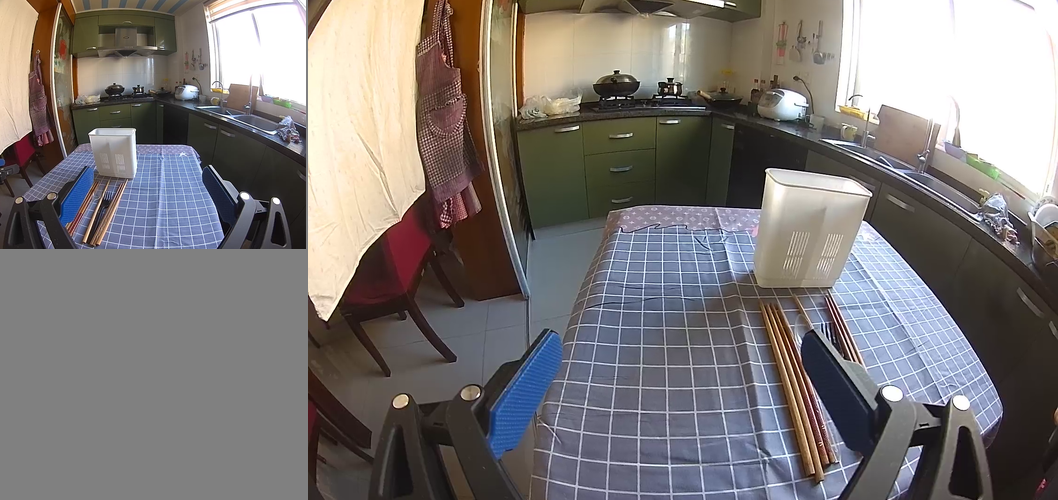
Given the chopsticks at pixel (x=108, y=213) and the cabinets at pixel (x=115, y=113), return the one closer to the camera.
The chopsticks.

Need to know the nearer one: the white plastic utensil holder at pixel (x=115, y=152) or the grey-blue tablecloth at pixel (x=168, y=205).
The grey-blue tablecloth.

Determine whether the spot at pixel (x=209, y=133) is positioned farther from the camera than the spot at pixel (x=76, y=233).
Yep.

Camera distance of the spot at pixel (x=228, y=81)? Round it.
1.41 m.

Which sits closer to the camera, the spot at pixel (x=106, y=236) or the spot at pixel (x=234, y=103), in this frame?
The spot at pixel (x=106, y=236).

